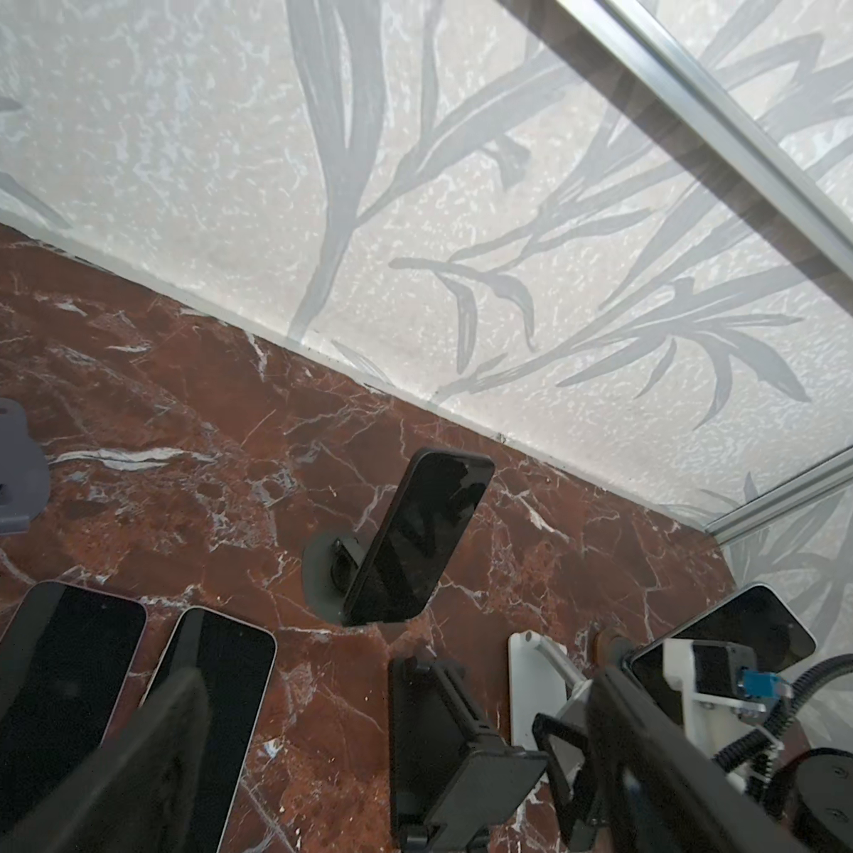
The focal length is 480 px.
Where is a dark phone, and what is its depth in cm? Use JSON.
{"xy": [431, 510], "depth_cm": 33.8}
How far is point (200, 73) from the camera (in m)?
0.40
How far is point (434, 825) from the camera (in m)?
0.31
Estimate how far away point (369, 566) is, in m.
0.34
